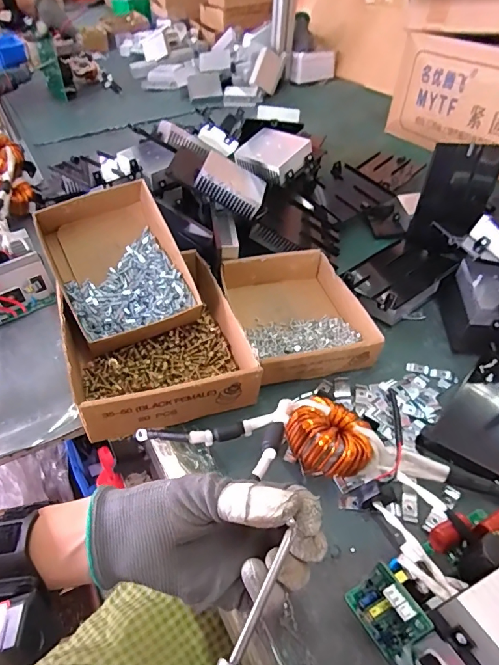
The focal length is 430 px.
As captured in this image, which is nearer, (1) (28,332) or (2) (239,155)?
(1) (28,332)

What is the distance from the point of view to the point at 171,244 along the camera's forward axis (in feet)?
1.650

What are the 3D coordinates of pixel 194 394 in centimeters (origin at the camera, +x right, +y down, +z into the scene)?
(-5.2, 6.0, 37.9)

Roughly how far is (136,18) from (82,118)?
67.1cm

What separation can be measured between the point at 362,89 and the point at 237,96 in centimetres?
30.4

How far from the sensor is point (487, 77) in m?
0.753

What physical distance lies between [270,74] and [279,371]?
2.991ft

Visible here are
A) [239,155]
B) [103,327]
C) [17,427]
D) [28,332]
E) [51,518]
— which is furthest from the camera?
[239,155]

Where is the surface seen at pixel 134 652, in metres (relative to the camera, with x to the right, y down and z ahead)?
(-0.109, 0.307, 0.356)

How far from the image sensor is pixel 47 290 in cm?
54.1

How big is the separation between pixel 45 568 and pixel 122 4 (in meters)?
2.174

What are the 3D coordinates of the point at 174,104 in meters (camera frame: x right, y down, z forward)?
(-0.197, -0.544, 1.117)

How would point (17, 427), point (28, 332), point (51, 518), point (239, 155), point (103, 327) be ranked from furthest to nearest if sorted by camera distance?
point (239, 155)
point (28, 332)
point (103, 327)
point (17, 427)
point (51, 518)

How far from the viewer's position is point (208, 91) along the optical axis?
113.4 cm

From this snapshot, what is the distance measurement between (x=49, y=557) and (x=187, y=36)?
1.636 meters

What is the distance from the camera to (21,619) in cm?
19.8

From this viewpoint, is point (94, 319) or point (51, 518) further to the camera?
point (94, 319)

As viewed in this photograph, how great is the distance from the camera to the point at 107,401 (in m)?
0.348

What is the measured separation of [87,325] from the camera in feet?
1.472

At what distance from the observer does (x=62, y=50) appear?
1.143 metres

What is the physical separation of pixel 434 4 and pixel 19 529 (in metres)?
0.928

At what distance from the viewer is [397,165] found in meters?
0.806

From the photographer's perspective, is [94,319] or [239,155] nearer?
[94,319]
